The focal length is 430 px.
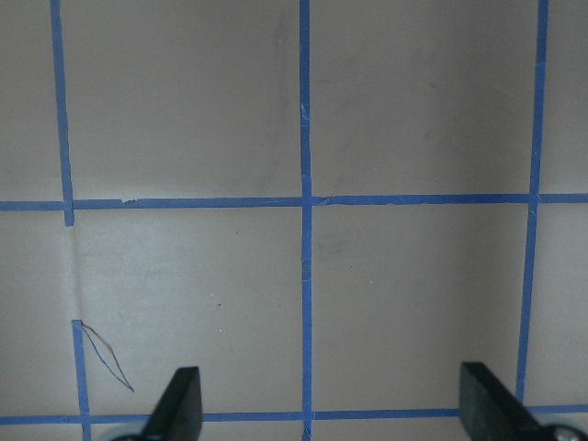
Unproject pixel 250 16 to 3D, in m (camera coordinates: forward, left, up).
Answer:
(0.417, 0.045, 0.200)

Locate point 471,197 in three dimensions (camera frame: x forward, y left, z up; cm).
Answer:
(44.5, -18.3, 2.5)

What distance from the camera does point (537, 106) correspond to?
1.422 feet

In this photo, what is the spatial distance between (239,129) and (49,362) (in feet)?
1.07

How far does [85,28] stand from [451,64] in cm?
36.3

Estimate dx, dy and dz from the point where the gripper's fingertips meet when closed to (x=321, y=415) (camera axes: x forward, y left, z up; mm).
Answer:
(316, -16, -160)

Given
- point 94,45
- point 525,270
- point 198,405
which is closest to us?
point 198,405

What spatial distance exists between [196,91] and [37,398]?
1.233 ft

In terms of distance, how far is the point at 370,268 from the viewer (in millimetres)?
454

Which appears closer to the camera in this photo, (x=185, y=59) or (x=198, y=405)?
(x=198, y=405)

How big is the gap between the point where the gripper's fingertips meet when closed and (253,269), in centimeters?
29.7

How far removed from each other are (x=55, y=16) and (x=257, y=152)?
0.23 m

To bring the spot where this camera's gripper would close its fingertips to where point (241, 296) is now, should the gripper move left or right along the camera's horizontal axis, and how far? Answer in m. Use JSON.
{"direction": "left", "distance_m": 0.070}

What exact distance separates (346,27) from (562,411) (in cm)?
48.1

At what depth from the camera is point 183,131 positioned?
43.2cm

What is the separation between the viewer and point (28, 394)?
0.47 m

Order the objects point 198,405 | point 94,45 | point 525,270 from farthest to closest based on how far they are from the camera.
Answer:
1. point 525,270
2. point 94,45
3. point 198,405

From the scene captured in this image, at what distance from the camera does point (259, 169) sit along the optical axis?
0.44 metres

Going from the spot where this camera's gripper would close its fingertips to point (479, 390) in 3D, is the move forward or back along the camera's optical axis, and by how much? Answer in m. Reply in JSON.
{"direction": "back", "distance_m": 0.031}

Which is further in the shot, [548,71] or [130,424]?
[130,424]

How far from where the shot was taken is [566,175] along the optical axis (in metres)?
0.44

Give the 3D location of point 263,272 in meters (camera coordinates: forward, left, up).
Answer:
(0.452, 0.035, -0.055)

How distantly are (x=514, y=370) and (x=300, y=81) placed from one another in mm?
390

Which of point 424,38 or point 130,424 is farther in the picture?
point 130,424

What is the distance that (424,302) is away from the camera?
0.46m

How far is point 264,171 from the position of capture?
0.44 m

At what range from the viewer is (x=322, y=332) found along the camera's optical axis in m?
0.46
